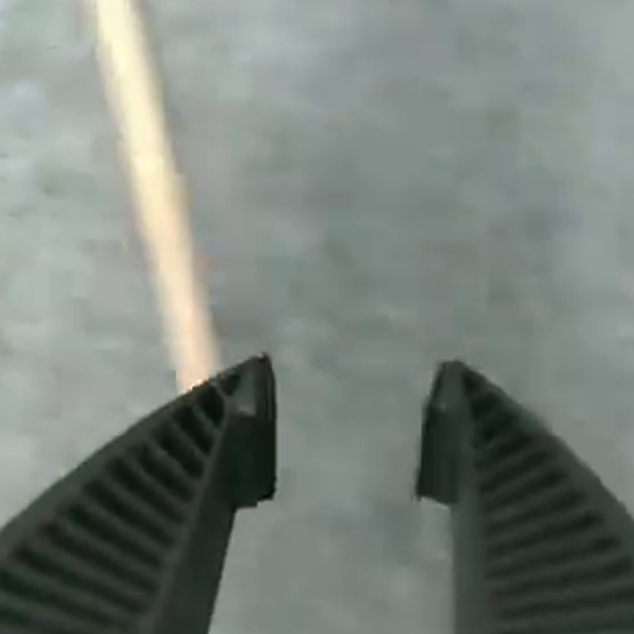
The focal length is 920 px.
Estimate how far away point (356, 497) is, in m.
0.151
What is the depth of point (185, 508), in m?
0.100
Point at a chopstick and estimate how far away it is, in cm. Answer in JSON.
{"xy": [129, 97], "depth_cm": 17.2}
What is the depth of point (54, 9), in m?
0.177
